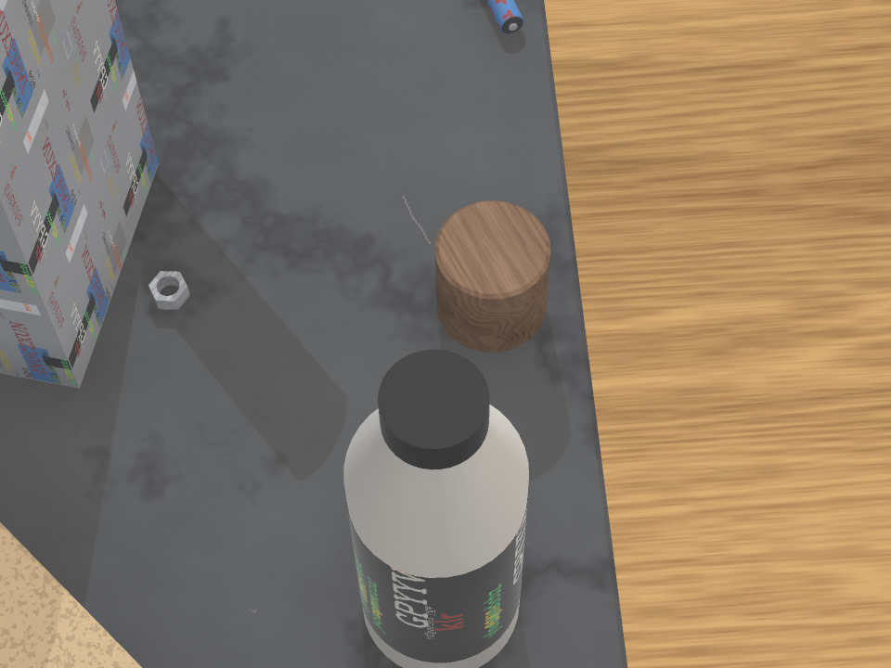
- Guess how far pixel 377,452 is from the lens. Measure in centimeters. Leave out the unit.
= 49.2
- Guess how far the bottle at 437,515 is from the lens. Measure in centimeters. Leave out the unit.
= 49.0
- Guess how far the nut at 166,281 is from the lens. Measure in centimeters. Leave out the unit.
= 66.7
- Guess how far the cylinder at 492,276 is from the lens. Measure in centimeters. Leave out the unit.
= 62.1
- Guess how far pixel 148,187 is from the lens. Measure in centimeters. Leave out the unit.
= 68.7
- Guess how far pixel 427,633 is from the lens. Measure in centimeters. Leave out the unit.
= 55.6
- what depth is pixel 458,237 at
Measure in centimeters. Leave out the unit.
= 62.9
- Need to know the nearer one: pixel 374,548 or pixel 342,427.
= pixel 374,548
